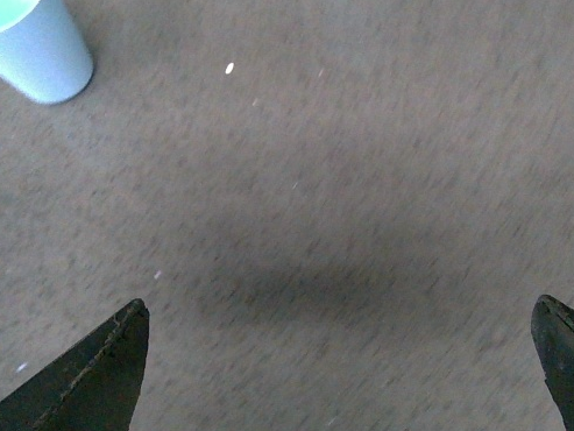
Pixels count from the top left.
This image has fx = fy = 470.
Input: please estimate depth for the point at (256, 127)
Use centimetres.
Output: 32.9 centimetres
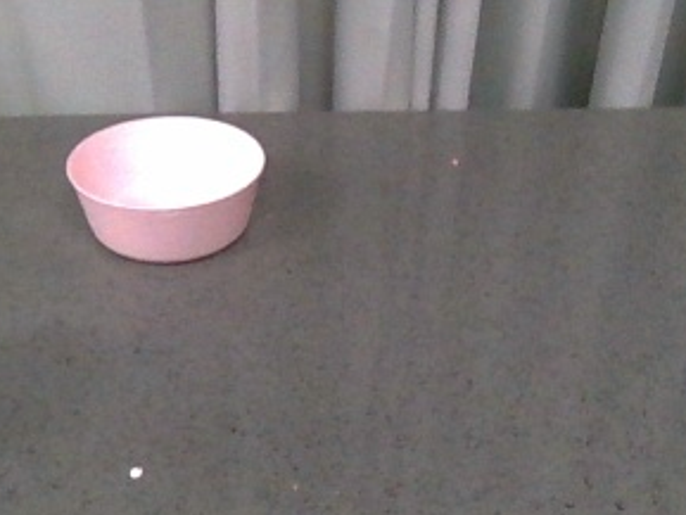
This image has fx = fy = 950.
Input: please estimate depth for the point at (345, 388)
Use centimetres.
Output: 47.0 centimetres
